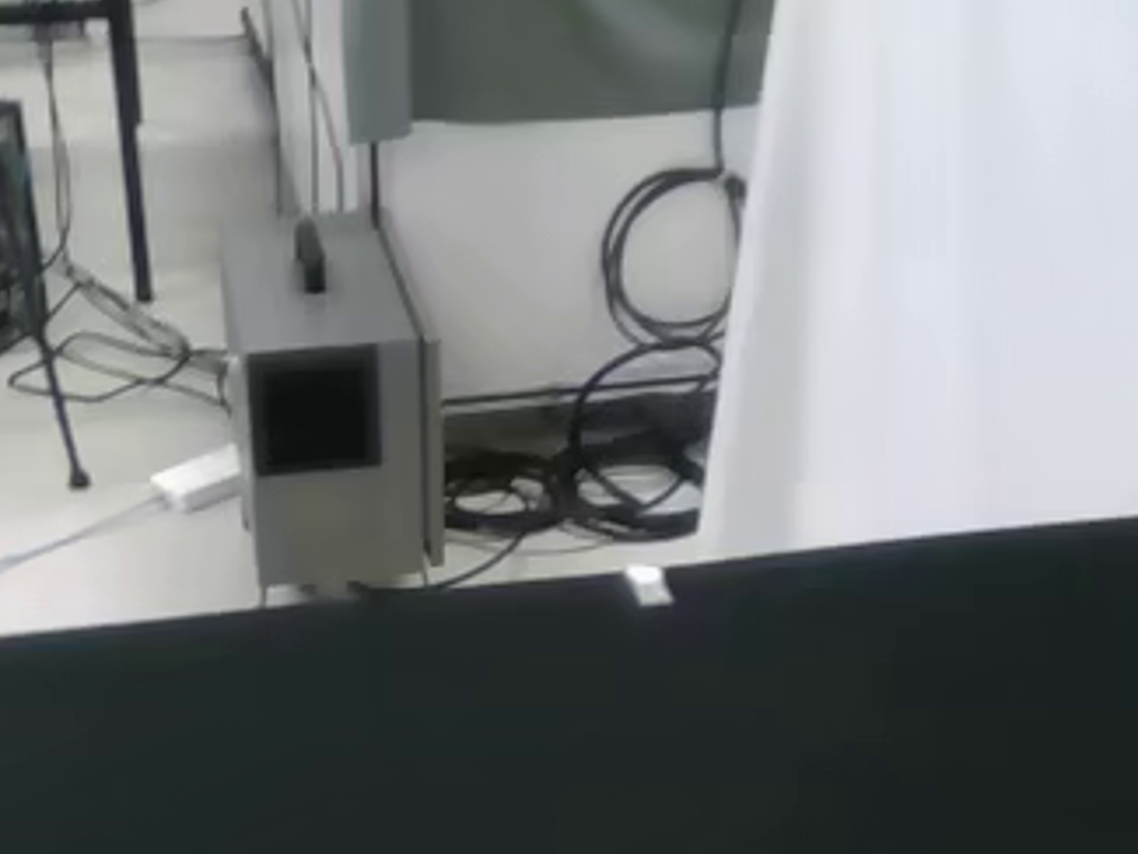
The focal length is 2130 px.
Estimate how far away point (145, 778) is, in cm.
100.4
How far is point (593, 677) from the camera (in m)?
1.07
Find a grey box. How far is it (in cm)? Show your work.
Position in the image: (337, 372)
Opposite edges: (232, 409), (438, 392)
Span in the image = sqrt((438 - 232)^2 + (409 - 392)^2) = 207 px
True span: about 23.0 cm
Distance = focal length * true span / span in the image = 2130 * 23.0 / 207 = 236.7 cm
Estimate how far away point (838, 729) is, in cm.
102.1
